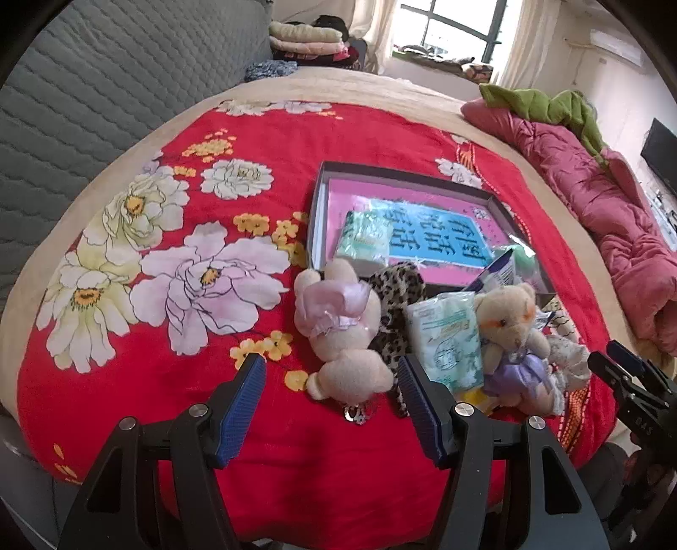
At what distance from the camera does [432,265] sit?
0.28 m

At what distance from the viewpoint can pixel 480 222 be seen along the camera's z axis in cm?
36.2

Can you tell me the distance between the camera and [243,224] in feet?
0.92

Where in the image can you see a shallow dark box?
[322,186]

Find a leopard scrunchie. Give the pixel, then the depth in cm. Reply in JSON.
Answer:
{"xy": [395, 296], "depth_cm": 19.9}

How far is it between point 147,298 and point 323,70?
1.60 meters

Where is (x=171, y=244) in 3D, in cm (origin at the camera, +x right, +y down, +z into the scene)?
(-18.7, -5.2, 25.6)

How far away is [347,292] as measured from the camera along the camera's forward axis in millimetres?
180

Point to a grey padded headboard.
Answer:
(85, 97)

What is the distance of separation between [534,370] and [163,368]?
0.982 feet

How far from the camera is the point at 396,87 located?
1047 mm

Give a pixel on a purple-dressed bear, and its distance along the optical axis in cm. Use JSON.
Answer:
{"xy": [507, 334], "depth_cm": 16.6}

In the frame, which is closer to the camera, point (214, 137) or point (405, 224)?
point (405, 224)

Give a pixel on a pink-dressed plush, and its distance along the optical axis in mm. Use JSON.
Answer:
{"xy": [338, 325], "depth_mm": 182}

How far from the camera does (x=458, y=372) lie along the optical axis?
178mm

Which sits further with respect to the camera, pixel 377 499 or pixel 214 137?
pixel 214 137

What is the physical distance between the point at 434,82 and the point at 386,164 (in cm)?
271.9

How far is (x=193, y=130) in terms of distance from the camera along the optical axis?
0.41 metres

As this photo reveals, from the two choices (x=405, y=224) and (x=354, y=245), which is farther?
(x=405, y=224)

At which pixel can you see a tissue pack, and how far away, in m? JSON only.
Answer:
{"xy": [363, 238], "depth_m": 0.248}

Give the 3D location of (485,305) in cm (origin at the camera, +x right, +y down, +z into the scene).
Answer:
(12.1, 1.2, 18.4)

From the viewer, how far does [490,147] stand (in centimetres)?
68.0

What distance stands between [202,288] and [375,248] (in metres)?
0.16
